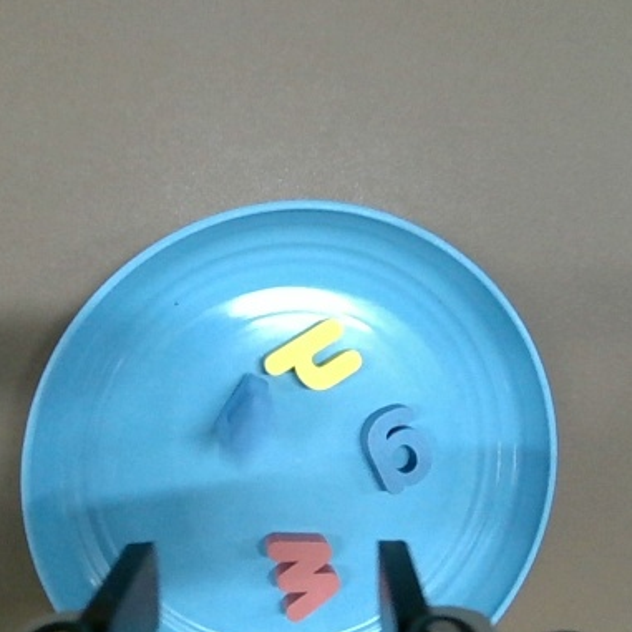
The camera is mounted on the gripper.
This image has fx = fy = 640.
Q1. If we only count the gripper's forward direction, how far is the blue plate at column 130, row 460 from the fingertips?
A1. 3.0 inches

Q2. how far should the hand go to the side and up or down to be in front of the blue plate at column 130, row 460
A2. left: 2.1 inches and up: 0.2 inches

Q3. If the gripper were to line up with the red zigzag letter at column 307, row 576, would it shift left or right?
A3. right

Q4. How deep is the red zigzag letter at column 307, row 576 relative to the fingertips, in the gripper's pointing direction?
A4. 3.2 inches

Q5. in gripper frame, up/down to the red zigzag letter at column 307, row 576?
A5. down: 1.8 inches

